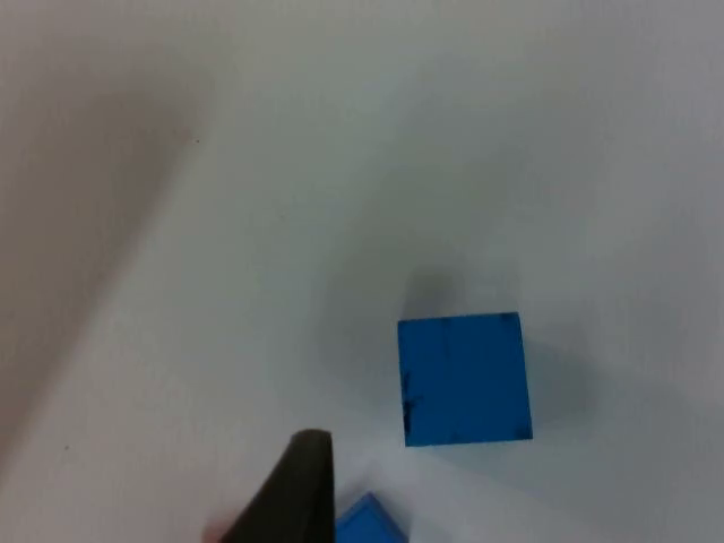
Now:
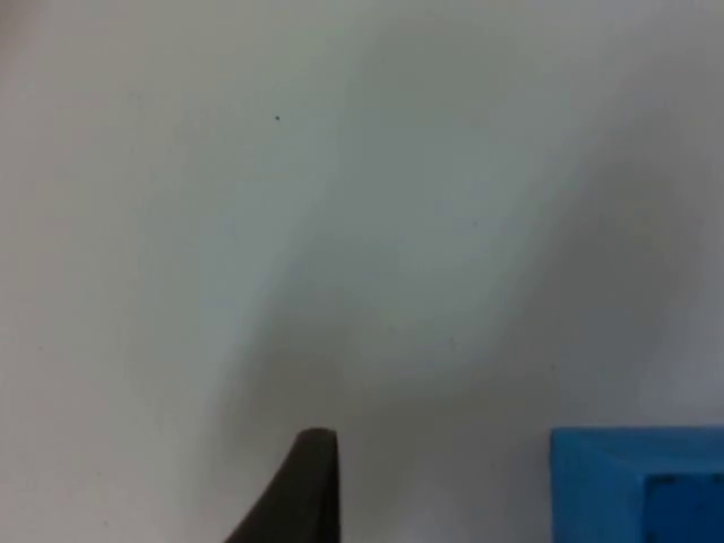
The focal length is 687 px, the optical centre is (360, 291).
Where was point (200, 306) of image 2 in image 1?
[256, 287]
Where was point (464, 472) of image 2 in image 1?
[367, 348]
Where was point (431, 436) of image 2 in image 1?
[353, 334]
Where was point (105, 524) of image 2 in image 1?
[221, 377]
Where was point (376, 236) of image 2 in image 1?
[327, 254]
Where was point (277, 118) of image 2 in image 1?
[284, 208]
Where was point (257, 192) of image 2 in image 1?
[277, 239]
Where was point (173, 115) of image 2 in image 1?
[241, 209]
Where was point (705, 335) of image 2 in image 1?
[462, 287]
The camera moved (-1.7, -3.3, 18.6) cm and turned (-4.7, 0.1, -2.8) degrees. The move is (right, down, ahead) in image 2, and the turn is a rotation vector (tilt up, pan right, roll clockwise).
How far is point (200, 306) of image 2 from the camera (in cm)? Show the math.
Match in image 1: (256, 287)
Lens distortion: small
Corrected for the turn = (256, 287) rotated by (4.7, -0.1, 2.8) degrees = (256, 225)
Disparity in y = 225 − 306 = -81 px
Pixels from centre = 225 − 291 = -66 px
Depth = (focal length × move down − pixels from centre × move ahead) ÷ disparity = (687 × (-3.3) − (-66) × 18.6) ÷ (-81) = (-2267.1 − (-1227.6)) ÷ (-81) = -1039.5 ÷ (-81) = 12.8 cm
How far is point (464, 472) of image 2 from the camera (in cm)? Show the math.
Match in image 1: (367, 348)
Lens distortion: small
Corrected for the turn = (367, 348) rotated by (4.7, -0.1, 2.8) degrees = (364, 292)
Disparity in y = 292 − 472 = -180 px
Pixels from centre = 292 − 291 = 1 px
Depth = (focal length × move down − pixels from centre × move ahead) ÷ disparity = (687 × (-3.3) − 1 × 18.6) ÷ (-180) = (-2267.1 − 18.6) ÷ (-180) = -2285.7 ÷ (-180) = 12.7 cm
